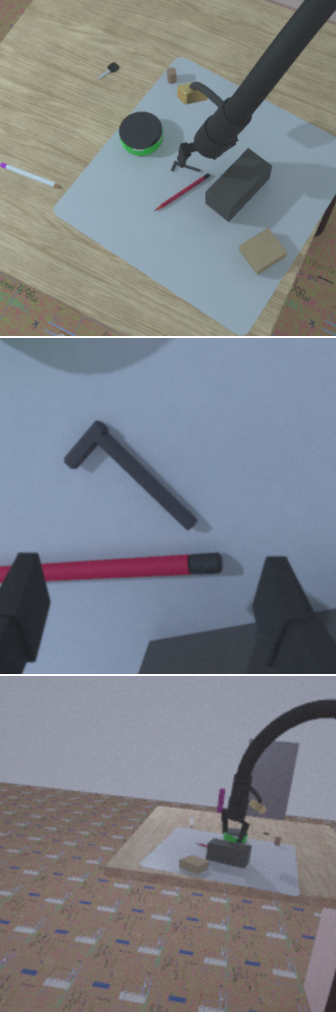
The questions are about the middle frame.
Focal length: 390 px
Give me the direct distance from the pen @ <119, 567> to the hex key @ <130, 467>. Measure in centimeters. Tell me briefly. The actual distance between the pen @ <119, 567> and the hex key @ <130, 467> is close to 4.6 cm.
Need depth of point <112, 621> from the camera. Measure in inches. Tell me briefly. Measured from the camera, point <112, 621> is 7.4 in away.
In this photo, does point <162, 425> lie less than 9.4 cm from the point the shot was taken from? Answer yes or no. no
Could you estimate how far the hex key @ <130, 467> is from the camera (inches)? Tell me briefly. The hex key @ <130, 467> sits 5.7 in from the camera.
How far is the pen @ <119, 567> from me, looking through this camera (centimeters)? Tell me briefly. In camera coordinates, the pen @ <119, 567> has a depth of 16.3 cm.
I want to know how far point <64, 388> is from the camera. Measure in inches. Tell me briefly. The depth of point <64, 388> is 5.6 in.
